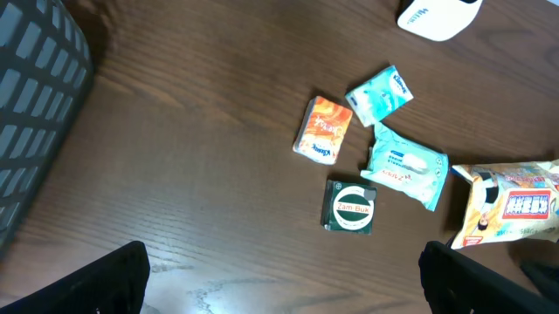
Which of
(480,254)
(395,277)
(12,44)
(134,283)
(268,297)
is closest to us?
(134,283)

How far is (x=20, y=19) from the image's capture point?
176 millimetres

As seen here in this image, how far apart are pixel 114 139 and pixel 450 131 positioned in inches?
18.03

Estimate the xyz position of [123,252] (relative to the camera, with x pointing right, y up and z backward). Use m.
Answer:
(-0.048, -0.029, -0.086)

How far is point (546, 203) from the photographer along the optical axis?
1.308 ft

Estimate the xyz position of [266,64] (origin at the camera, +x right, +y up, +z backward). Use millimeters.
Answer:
(-19, 120, -365)

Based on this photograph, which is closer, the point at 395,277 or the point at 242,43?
the point at 242,43

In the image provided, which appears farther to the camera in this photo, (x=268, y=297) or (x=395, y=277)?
(x=395, y=277)

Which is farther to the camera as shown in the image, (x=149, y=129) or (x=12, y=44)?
(x=149, y=129)

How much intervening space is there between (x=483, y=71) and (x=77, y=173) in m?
0.582

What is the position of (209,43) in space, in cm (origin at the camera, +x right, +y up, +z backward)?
(-9.0, 14.2, -35.0)

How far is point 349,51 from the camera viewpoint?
39.2 cm

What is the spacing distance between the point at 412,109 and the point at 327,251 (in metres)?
0.237

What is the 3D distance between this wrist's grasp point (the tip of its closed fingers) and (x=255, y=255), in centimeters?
27.8

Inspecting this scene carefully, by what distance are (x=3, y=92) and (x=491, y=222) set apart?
1.742 feet

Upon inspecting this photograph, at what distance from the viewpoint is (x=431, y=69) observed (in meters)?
0.421

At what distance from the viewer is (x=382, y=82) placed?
14.57 inches

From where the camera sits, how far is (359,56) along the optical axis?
0.395 metres

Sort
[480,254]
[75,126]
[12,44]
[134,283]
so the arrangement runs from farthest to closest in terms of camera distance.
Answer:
1. [480,254]
2. [75,126]
3. [12,44]
4. [134,283]

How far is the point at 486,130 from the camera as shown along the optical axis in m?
0.440

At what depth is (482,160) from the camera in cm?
43.8

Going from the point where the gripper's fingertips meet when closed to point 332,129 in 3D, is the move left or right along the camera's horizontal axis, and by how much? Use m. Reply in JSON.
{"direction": "right", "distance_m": 0.064}

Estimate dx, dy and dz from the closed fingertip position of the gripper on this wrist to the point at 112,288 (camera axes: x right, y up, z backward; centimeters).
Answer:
(-4.8, -0.4, 1.5)

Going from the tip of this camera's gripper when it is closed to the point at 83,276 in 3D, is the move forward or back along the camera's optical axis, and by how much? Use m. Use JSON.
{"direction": "back", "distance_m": 0.024}

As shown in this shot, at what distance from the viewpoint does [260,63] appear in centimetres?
36.4

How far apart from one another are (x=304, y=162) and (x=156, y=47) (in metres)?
0.229

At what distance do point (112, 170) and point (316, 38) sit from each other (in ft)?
0.997
